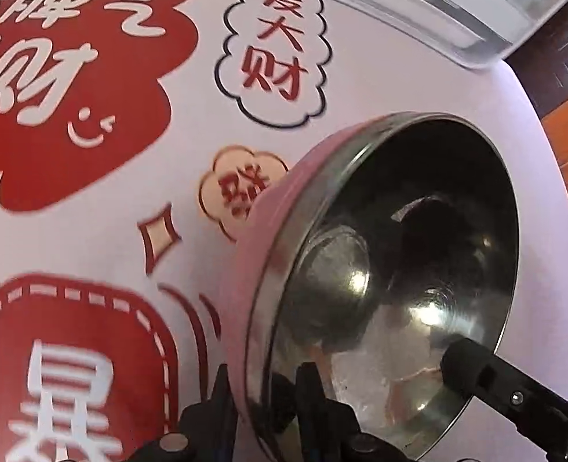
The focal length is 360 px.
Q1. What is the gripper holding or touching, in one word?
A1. Bowl

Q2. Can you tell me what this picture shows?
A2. A black gripper is at the rim of a tilted pink bowl with a shiny metal inside, over a pale surface printed with red shapes and Chinese characters.

Q3. How much depth separates point (490, 219) from point (557, 367) (millimetres)? Answer in a sentence.
A3. Point (557, 367) is 106mm farther back.

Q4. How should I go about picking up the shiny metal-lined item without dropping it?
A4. Grip it firmly by the rim, since its smooth metal surface could slip.

Q5. The bowl seen at (386, 292) is how far from the table seen at (147, 65) (millimetres)? Tell me briefly.
A5. Close to 188mm.

Q6. The table seen at (147, 65) or point (113, 208), which one's closer? Tell me briefly.
A6. Closer: point (113, 208)

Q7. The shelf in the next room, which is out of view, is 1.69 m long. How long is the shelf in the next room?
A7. 1.69 m

Q8. Range to the bowl seen at (386, 292) (millimetres)? Tell me briefly.
A8. 142mm or so.

